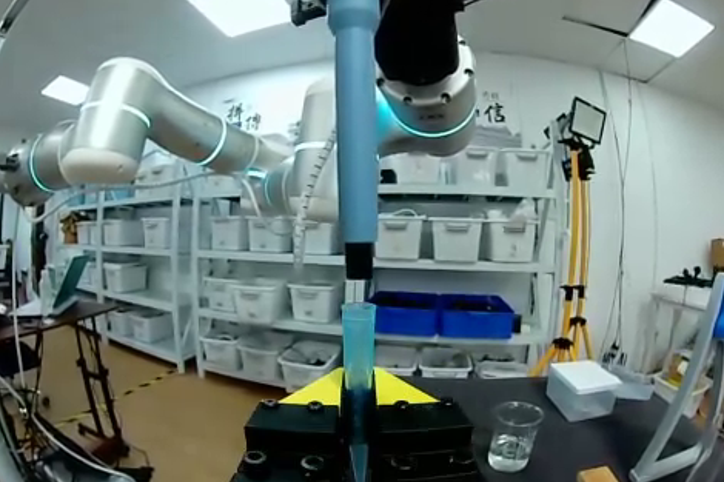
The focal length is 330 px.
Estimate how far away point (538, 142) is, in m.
2.085
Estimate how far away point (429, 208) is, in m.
2.152
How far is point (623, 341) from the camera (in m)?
1.941
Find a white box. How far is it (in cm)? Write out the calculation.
Location: (318, 297)
Edge pixels: (315, 282), (315, 321)
Span in the image = 321 − 282 = 39 px
Actual span ≈ 24.1 cm
Depth = focal length × actual span ÷ span in the image = 330 × 24.1 ÷ 39 = 203.9 cm
